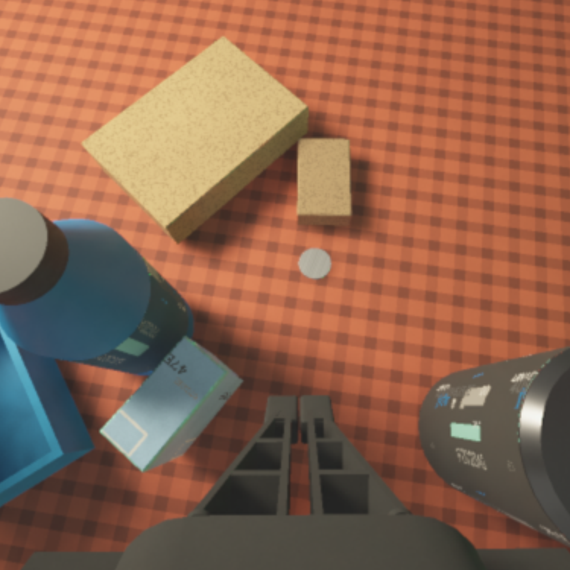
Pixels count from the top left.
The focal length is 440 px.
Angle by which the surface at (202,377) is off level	0 deg
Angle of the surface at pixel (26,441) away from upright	90 deg
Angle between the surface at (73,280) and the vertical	27 deg
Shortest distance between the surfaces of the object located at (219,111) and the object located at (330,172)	0.6 cm
